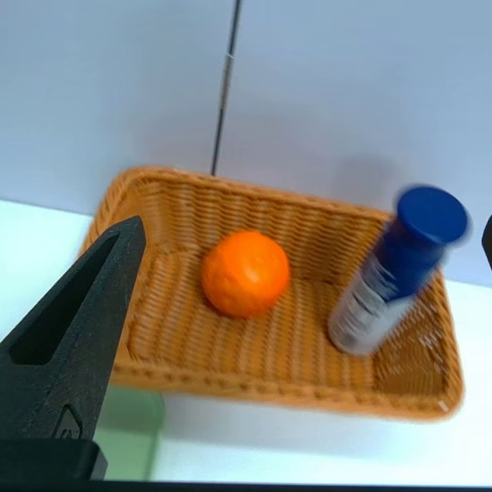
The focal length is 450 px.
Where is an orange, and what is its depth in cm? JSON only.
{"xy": [246, 274], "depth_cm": 35.8}
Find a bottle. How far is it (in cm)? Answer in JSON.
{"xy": [394, 280], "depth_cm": 30.8}
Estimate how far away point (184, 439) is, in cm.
34.3
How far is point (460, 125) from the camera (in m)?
0.355
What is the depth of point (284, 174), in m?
0.404
